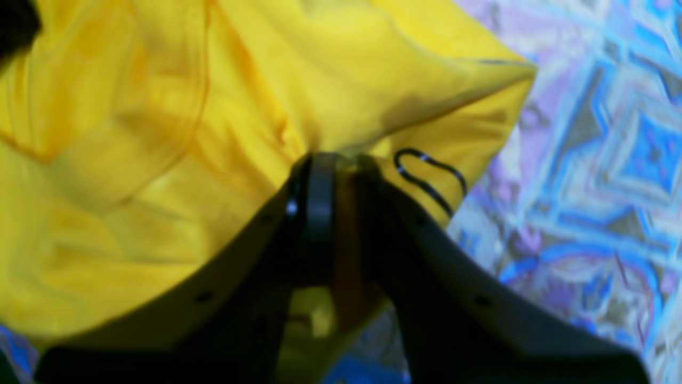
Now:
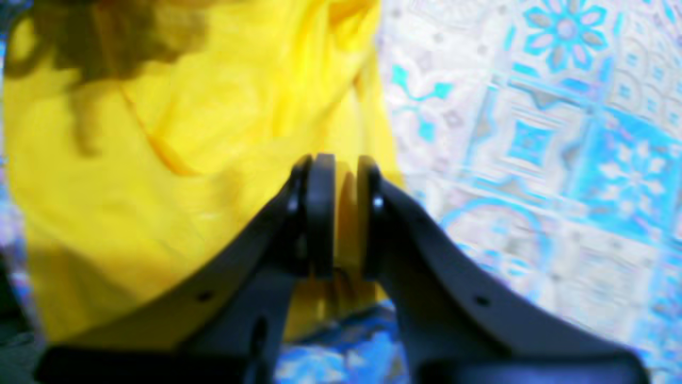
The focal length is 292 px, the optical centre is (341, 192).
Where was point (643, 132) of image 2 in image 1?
out of view
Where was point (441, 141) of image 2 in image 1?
[511, 155]
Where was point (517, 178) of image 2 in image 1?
[636, 211]
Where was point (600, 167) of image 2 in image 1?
out of view
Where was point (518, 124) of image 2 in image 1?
[643, 122]
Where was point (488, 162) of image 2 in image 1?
[588, 185]
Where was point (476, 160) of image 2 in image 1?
[566, 182]
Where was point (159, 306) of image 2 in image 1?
on the gripper
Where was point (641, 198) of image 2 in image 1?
out of view
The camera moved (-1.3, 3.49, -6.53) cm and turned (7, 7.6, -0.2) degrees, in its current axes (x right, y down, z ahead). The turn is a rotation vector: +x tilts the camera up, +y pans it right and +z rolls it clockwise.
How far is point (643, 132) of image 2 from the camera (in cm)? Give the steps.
Same point in image 1: out of view, so can't triangulate
Depth: about 21.7 cm
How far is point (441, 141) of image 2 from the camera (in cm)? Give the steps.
Same point in image 1: (511, 155)
Lens distortion: small
Without the rotation = (511, 155) rotated by (-7, -7.6, 0.2) degrees = (462, 193)
Parallax in y = 193 - 141 = 52 px
Pixels from centre = 193 - 192 = 1 px
Depth = (focal length * move down - pixels from centre * move ahead) / parallax = (292 * 3.49 - 1 * (-6.53)) / 52 = (1019.08 - (-6.53)) / 52 = 1025.61 / 52 = 19.7 cm
